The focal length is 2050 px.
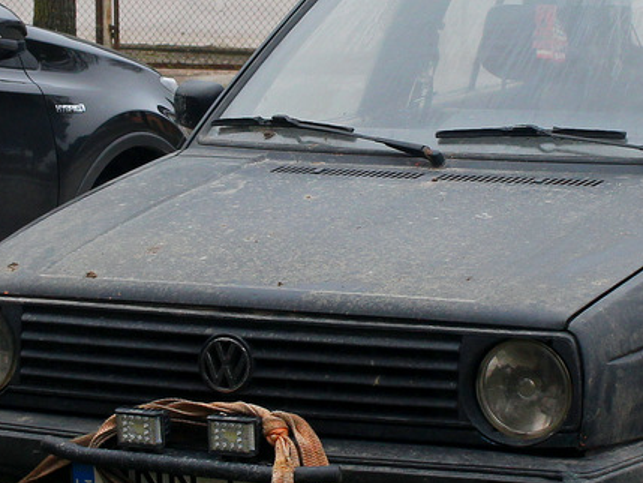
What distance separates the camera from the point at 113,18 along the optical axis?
22.1 metres

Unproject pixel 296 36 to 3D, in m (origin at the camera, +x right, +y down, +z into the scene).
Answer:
(-0.07, -0.58, 5.76)

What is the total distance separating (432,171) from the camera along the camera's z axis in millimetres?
5018

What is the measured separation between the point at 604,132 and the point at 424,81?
565 mm

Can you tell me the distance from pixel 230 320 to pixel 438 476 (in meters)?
0.58

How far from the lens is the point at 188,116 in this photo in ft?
19.5

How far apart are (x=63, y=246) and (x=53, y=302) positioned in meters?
0.28

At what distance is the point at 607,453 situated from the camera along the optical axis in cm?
407

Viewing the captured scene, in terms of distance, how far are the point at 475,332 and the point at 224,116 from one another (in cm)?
169

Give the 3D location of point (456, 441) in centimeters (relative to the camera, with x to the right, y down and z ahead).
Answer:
(27, 40, 413)

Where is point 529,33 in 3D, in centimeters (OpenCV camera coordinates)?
(55, -55, 535)

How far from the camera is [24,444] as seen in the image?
4.47 metres

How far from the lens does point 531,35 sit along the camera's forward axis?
535cm

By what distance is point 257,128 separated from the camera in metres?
5.48

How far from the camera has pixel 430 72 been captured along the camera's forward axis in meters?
5.39

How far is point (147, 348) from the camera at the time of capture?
14.4 ft
